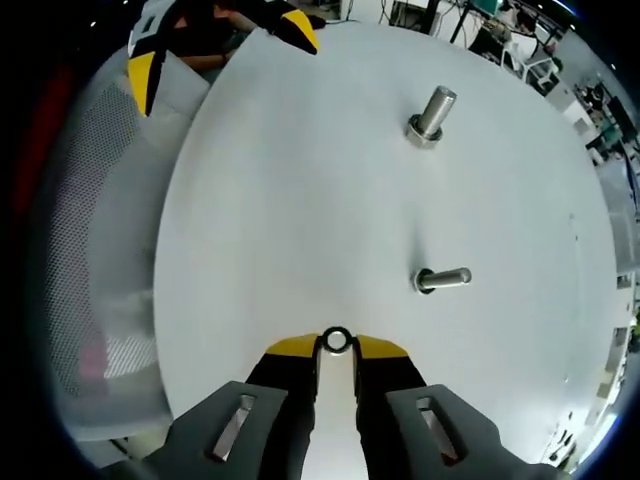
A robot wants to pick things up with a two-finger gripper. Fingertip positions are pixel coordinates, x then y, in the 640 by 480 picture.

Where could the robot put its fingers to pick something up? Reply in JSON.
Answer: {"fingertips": [[420, 100], [451, 131]]}

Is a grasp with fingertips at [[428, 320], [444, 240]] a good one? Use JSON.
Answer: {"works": true}

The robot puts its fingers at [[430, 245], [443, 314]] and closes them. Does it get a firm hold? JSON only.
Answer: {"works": true}

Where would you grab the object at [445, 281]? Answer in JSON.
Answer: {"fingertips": [[431, 243], [447, 314]]}

